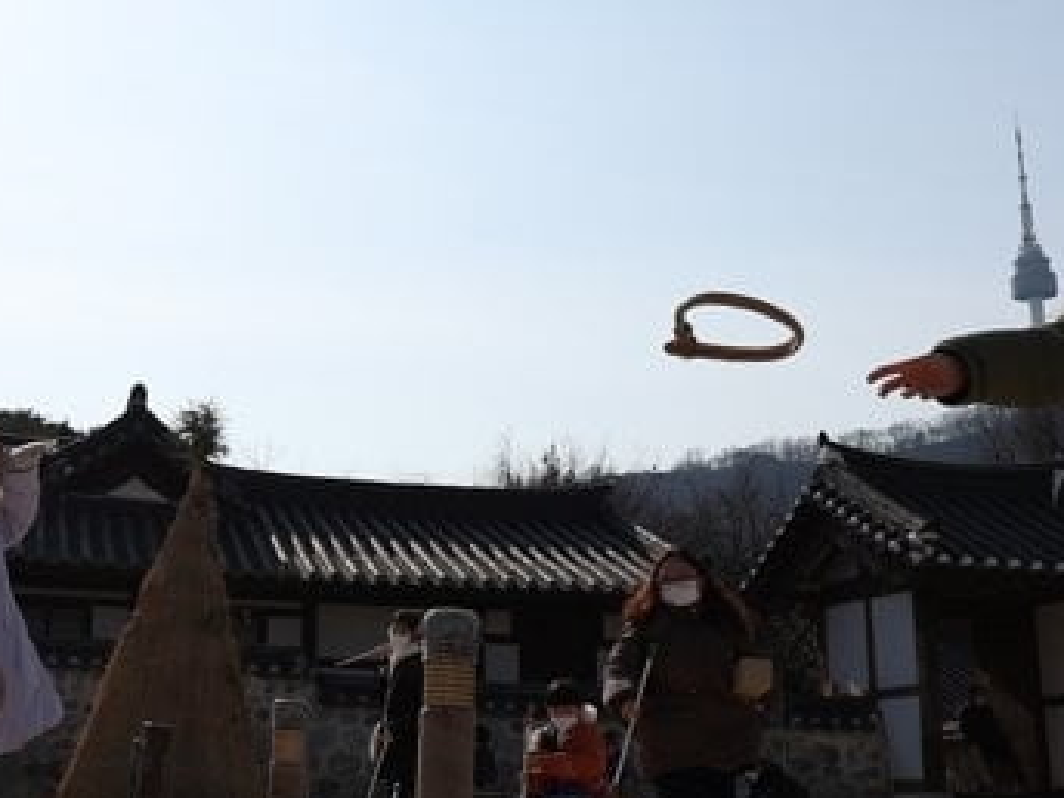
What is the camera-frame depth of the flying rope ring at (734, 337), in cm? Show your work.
Edge pixels: (669, 323), (807, 332)
Real span across the view: about 35.9 cm
Span in the image = sqrt((807 - 669)^2 + (332 - 323)^2) = 138 px
Focal length: about 1890 px
Depth = focal length * real span / span in the image = 1890 * 35.9 / 138 = 491.7 cm
